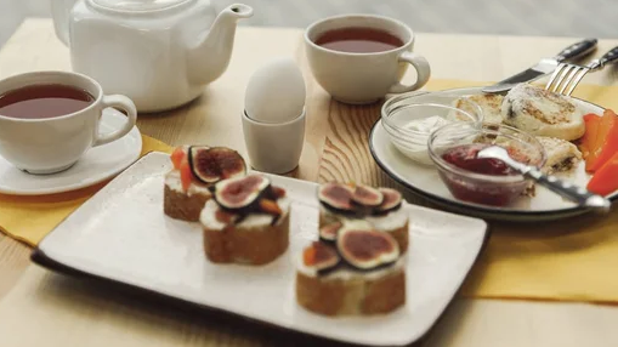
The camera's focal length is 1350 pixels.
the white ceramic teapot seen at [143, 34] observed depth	1180 mm
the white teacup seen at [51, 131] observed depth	1076 mm
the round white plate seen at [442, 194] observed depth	1061 mm
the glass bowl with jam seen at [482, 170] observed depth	1044 mm
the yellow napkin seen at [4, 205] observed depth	1078 mm
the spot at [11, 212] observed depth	1068 mm
